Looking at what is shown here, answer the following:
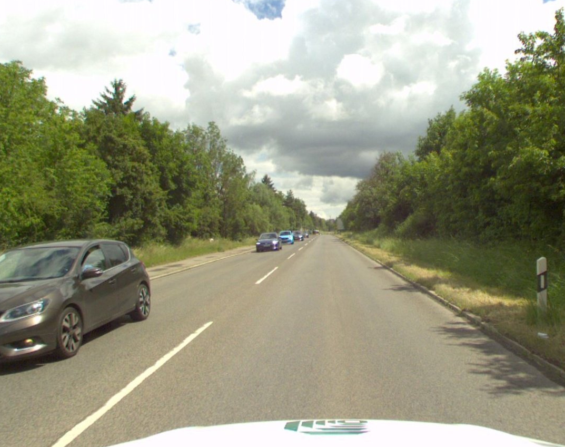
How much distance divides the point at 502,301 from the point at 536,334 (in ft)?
12.0

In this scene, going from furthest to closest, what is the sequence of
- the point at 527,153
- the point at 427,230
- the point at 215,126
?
1. the point at 215,126
2. the point at 427,230
3. the point at 527,153

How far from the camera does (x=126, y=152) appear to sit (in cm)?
3206

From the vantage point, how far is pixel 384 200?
48.1 m

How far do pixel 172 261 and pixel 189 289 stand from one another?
1384 cm

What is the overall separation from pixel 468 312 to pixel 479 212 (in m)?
14.0

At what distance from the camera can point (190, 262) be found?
89.9ft

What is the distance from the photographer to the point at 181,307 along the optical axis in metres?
11.0

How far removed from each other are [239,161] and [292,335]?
53266 mm

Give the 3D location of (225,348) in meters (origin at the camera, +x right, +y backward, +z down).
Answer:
(-0.73, -6.73, 1.61)

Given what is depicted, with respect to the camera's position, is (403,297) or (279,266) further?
(279,266)

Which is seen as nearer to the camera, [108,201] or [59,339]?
[59,339]

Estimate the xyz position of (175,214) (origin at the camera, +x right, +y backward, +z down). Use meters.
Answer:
(-7.75, -38.37, -0.67)

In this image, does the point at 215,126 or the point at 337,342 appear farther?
the point at 215,126

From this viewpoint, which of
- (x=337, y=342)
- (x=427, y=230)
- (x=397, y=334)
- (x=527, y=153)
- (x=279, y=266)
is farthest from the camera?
(x=427, y=230)

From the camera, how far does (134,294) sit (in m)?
9.00

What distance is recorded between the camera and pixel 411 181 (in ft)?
130

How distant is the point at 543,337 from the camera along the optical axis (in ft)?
19.2

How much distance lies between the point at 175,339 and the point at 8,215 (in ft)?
50.6

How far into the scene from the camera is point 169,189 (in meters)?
39.8

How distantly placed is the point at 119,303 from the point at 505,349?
578 centimetres

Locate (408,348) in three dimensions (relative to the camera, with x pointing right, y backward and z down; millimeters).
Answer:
(1633, -6419, 1583)

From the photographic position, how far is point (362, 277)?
15.9m
